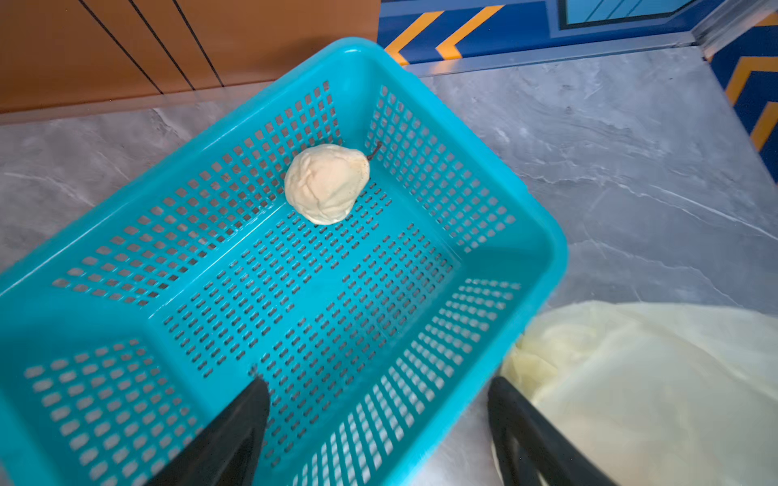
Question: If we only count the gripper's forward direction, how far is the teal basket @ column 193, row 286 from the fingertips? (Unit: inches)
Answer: About 6.4 inches

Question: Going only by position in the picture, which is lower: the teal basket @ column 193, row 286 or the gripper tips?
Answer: The gripper tips

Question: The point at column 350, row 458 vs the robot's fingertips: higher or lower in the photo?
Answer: Lower

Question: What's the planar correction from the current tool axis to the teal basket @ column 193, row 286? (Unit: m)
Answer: 0.189 metres to the left, 0.076 metres down

